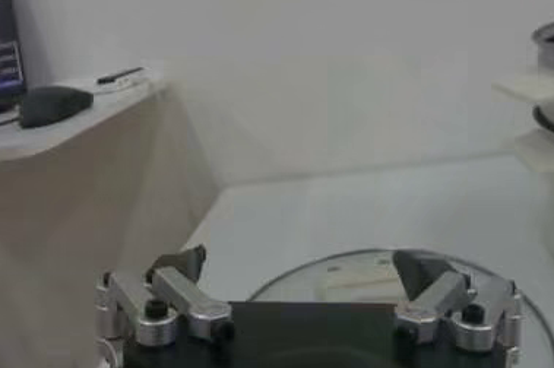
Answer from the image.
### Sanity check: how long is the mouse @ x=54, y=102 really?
Around 0.089 m, longest side.

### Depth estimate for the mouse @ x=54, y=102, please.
0.575 m.

